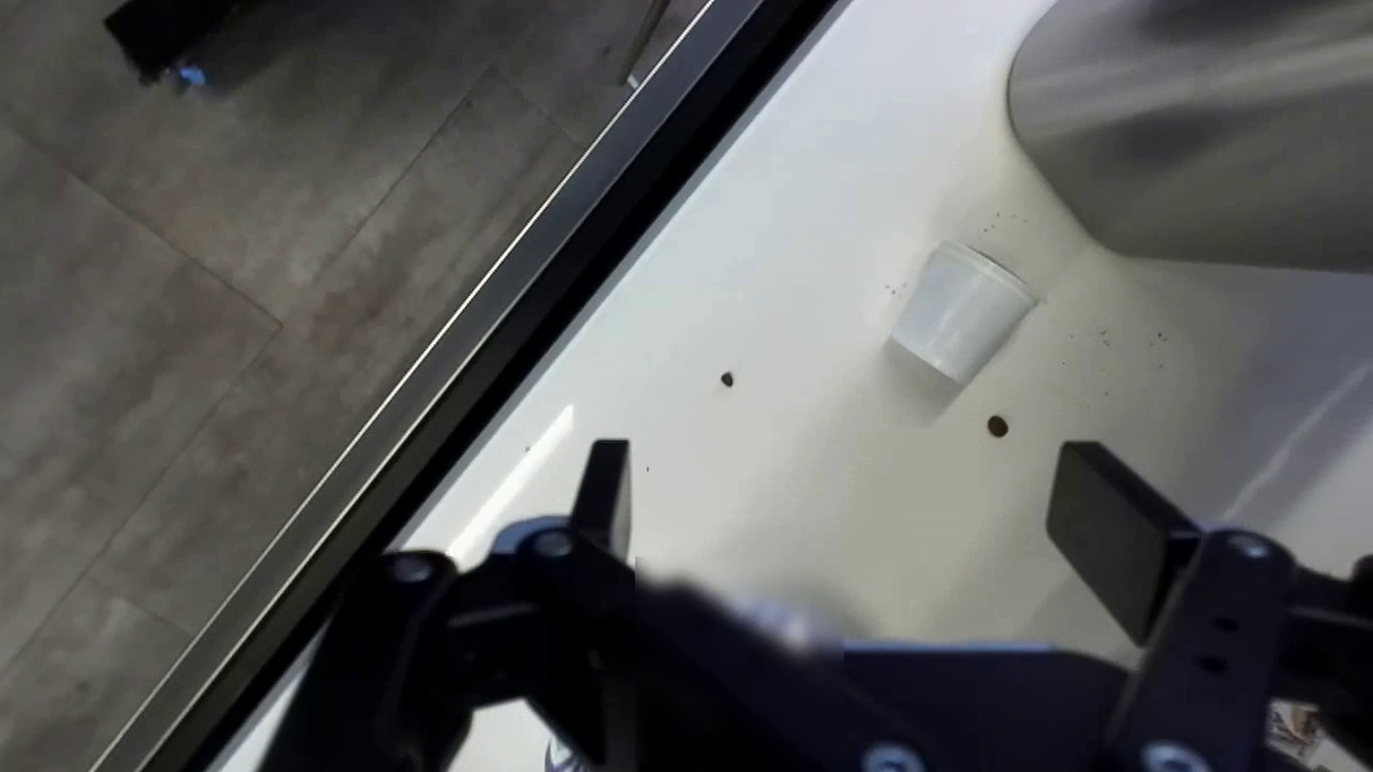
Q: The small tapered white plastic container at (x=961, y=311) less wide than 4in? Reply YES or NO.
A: YES
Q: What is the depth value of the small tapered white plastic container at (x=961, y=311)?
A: 0.304m
